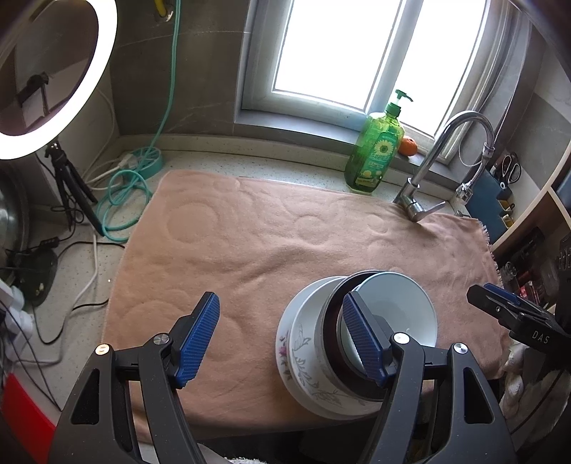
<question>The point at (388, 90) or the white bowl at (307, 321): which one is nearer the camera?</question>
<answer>The white bowl at (307, 321).</answer>
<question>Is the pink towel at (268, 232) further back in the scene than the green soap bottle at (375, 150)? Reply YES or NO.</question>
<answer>NO.</answer>
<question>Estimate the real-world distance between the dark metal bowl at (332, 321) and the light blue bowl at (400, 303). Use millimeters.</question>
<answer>83 millimeters.</answer>
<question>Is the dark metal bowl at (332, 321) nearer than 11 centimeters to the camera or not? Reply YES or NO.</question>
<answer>NO.</answer>
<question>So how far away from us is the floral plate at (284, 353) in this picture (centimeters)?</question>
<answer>22.9 centimeters.</answer>
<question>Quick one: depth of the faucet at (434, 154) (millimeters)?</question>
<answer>367 millimeters.</answer>
